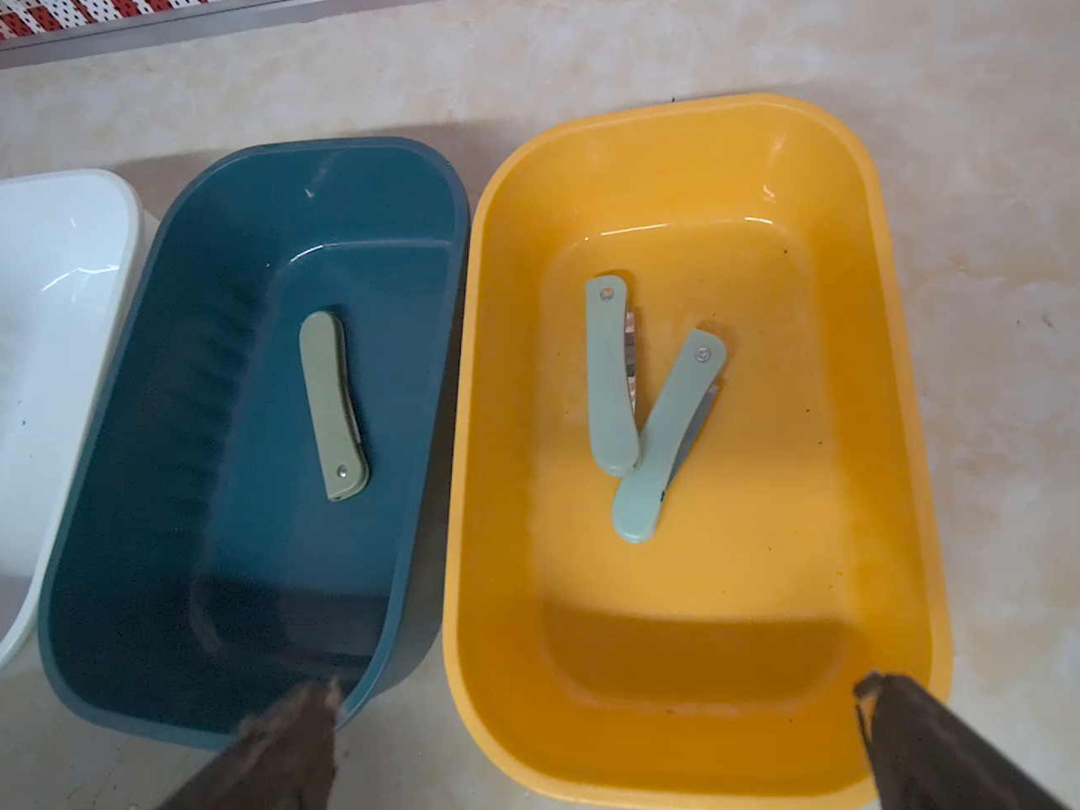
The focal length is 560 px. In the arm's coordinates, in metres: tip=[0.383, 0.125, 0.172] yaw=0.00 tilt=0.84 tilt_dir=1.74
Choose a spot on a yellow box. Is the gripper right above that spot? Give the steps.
Yellow box: pixel (653, 672)
Where the gripper would land: (663, 675)
Error right in the image ≈ -0.004 m
Error up in the image ≈ 0.001 m
Image right, in the arm's axes = (cos(yaw), sin(yaw)) = (cos(0.00), sin(0.00)) = (1.000, 0.000)
Image up, in the arm's axes = (-sin(yaw), cos(yaw)) = (0.000, 1.000)
Move = error right · image right + error up · image up = -0.004 · (1.000, 0.000) + 0.001 · (0.000, 1.000) = (-0.004, 0.001) m
Target = tip + move = (0.383, 0.125) + (-0.004, 0.001) = (0.379, 0.126) m
Distance to move = √((-0.004)² + 0.001²) = 0.004 m
Lined up (within 0.02 m)? 0.004 < 0.02, so yes
